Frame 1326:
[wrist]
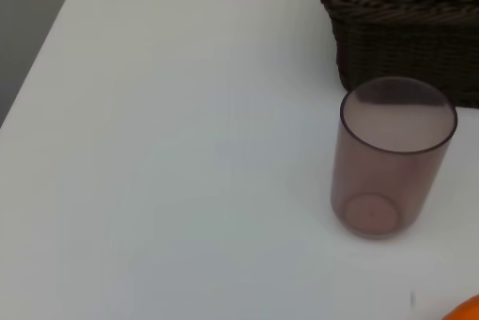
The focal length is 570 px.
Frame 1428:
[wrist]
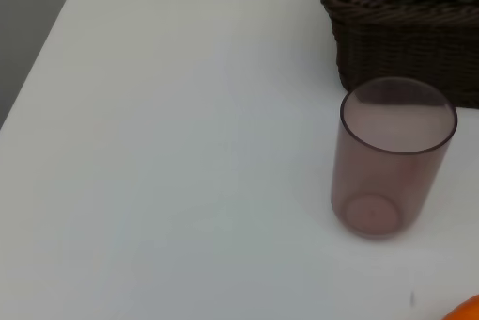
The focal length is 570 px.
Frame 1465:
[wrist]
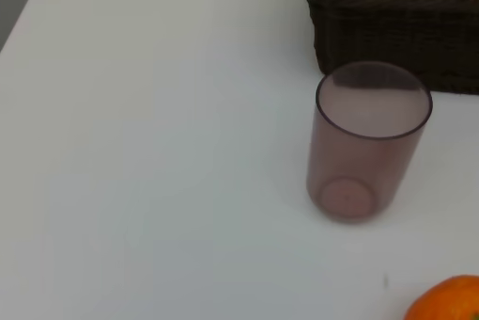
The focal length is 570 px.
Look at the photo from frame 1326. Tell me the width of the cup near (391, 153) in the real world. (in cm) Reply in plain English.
It measures about 6.9cm.
